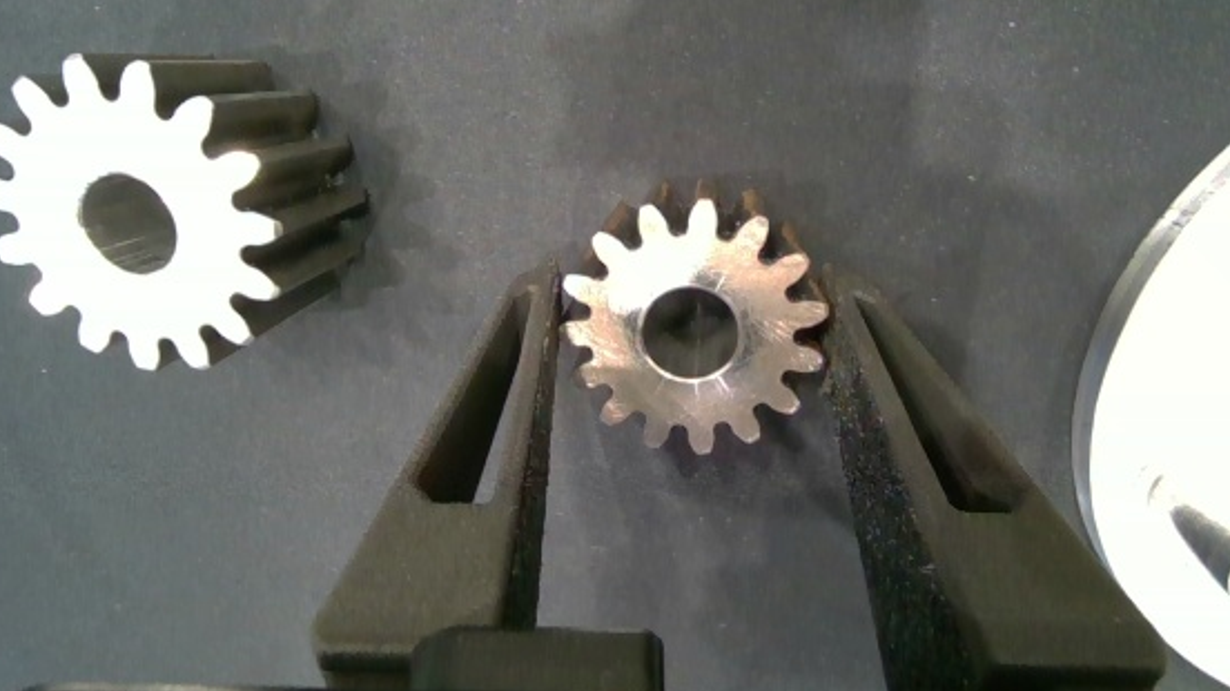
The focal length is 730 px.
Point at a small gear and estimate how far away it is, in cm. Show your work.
Location: (172, 197)
Opposite edges: (168, 340), (176, 59)
Apparent size = sqrt((176 - 168)^2 + (340 - 59)^2) = 281 px
True size: about 4.5 cm
Distance = focal length * true size / apparent size = 730 * 4.5 / 281 = 11.7 cm
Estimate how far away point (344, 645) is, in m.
0.064
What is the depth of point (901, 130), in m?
0.124
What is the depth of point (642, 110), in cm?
12.8
